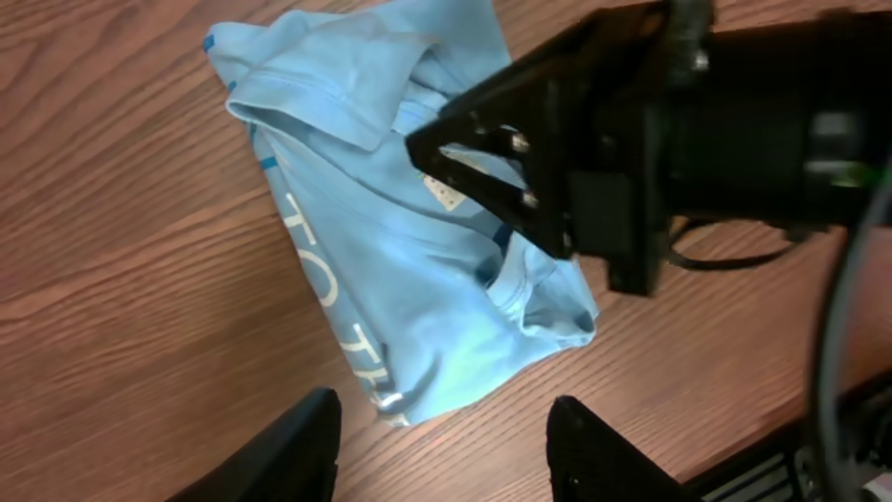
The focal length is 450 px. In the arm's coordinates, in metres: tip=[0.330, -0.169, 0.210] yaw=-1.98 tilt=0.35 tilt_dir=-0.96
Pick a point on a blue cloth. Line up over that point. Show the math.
Blue cloth: pixel (453, 306)
Where the gripper would land: (388, 262)
Offset right in the picture ≈ 0.041 m
Offset up in the picture ≈ -0.028 m
Picture right, in the arm's axes = (cos(yaw), sin(yaw)) = (cos(-1.98), sin(-1.98)) = (-0.398, -0.917)
Picture up, in the arm's axes = (-sin(yaw), cos(yaw)) = (0.917, -0.398)
Move = offset right * picture right + offset up * picture up = 0.041 * (-0.398, -0.917) + (-0.028) * (0.917, -0.398) = (-0.042, -0.026) m
Goal = tip + move = (0.330, -0.169) + (-0.042, -0.026) = (0.288, -0.195) m
Distance to move = sqrt((-0.042)^2 + (-0.026)^2) = 0.049 m
Lined up already (within 0.02 m)? 0.049 >= 0.02, so no
